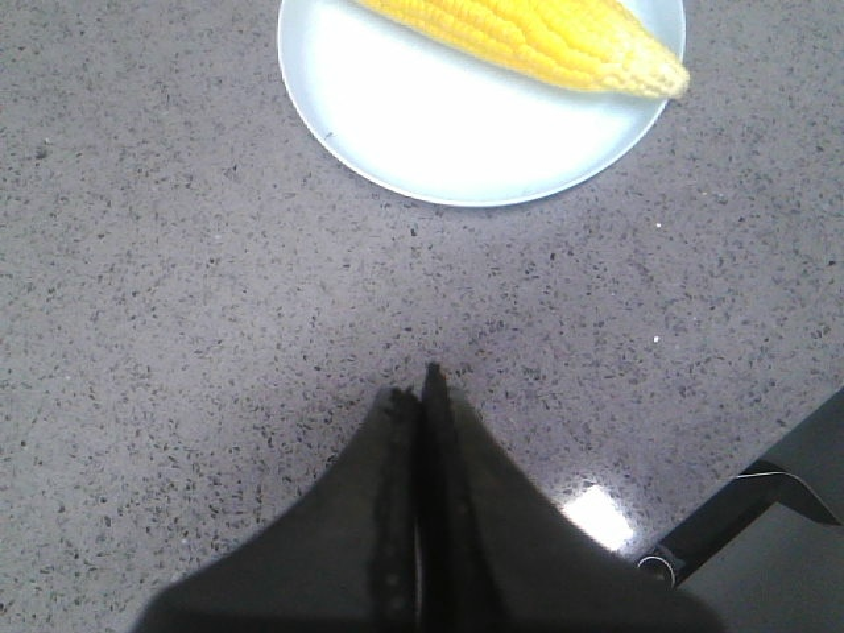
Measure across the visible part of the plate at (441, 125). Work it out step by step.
Physical size ≈ 15.0 cm
Edges: (281, 66), (601, 169)
Size in pixels = √((601 - 281)² + (169 - 66)²) = 336 px
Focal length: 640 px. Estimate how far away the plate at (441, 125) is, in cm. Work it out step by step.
Distance = focal length × physical size / size in pixels = 640 × 15.0 / 336 = 28.6 cm
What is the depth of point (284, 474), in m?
0.260
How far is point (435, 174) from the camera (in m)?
0.291
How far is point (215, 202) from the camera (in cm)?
29.9
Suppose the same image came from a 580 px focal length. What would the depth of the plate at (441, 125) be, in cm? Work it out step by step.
Distance = focal length × physical size / size in pixels = 580 × 15.0 / 336 = 25.9 cm
